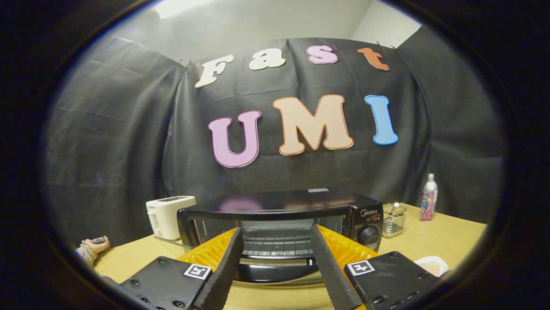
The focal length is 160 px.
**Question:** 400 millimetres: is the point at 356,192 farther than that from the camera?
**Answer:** yep

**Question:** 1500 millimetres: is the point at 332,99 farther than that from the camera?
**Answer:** nope

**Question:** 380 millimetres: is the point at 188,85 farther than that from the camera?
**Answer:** yep

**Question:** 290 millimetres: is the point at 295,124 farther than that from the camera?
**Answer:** yep

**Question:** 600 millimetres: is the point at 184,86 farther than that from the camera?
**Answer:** yep

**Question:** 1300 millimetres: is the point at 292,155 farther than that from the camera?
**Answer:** nope

